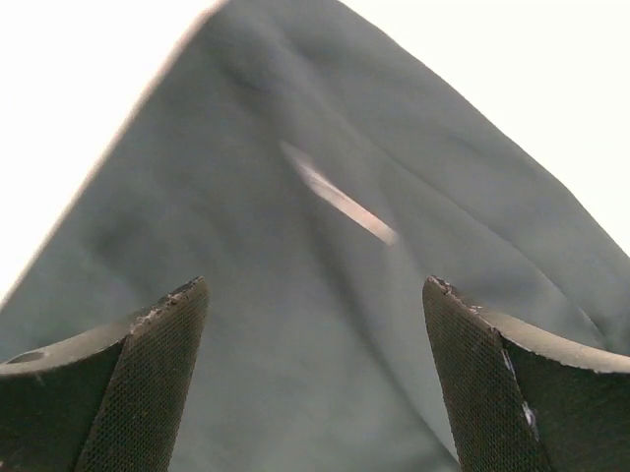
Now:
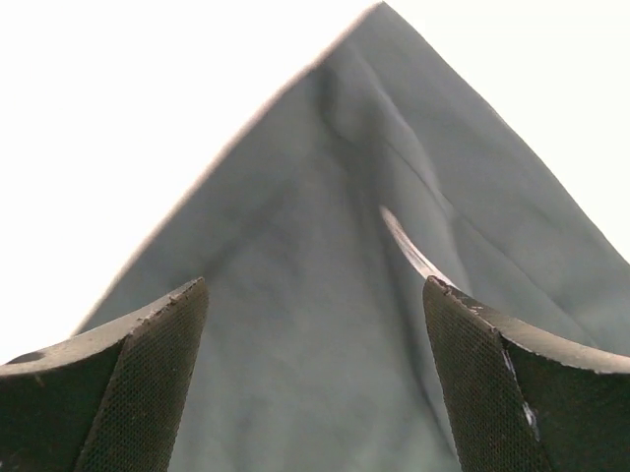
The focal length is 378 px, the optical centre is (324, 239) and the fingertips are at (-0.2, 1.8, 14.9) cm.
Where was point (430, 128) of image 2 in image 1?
[339, 69]
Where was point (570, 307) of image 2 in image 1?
[509, 233]
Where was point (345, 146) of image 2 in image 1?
[255, 94]
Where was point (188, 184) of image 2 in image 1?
[104, 147]
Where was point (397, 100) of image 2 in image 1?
[300, 42]
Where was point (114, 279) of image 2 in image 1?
[34, 255]
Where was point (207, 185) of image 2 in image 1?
[122, 146]
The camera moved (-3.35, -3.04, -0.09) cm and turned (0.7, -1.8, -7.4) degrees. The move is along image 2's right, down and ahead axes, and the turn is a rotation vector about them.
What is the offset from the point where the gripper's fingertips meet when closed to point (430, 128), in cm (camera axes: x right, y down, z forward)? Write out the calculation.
In image 1: (339, 69)
Lens distortion: small
Without the rotation = (339, 69) rotated by (-0.7, 1.8, 7.4) degrees = (372, 78)
Parallax in x = 372 - 430 = -58 px
Pixels from centre = 372 - 324 = 48 px
Depth = (focal length · move right - pixels from centre · move ahead) / parallax = (378 · (-3.35) - 48 · (-0.09)) / (-58) = (-1266.3 - (-4.32)) / (-58) = -1261.98 / (-58) = 21.8 cm
Right of the camera = (x - centre x) · depth / focal length = (430 - 324) · 21.8 / 378 = 6.1 cm
Down from the camera = (y - centre y) · depth / focal length = (128 - 239) · 21.8 / 378 = -6.4 cm
From the fingertips = (right, down, depth) - fingertips = (6.1, -6.4, 21.8) - (-0.2, 1.8, 14.9) = (6.3, -8.2, 6.9) cm
Between the fingers? no
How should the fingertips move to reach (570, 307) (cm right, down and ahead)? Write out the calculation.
In image 1: (509, 233)
Lens distortion: small
Without the rotation = (509, 233) rotated by (-0.7, 1.8, 7.4) degrees = (523, 263)
Parallax in x = 523 - 570 = -47 px
Pixels from centre = 523 - 324 = 199 px
Depth = (focal length · move right - pixels from centre · move ahead) / parallax = (378 · (-3.35) - 199 · (-0.09)) / (-47) = (-1266.3 - (-17.91)) / (-47) = -1248.39 / (-47) = 26.6 cm
Right of the camera ≈ 17.5 cm
Down from the camera ≈ 4.8 cm
From the fingertips = (right, down, depth) - fingertips = (17.5, 4.8, 26.6) - (-0.2, 1.8, 14.9) = (17.7, 3.0, 11.7) cm
Between the fingers? no
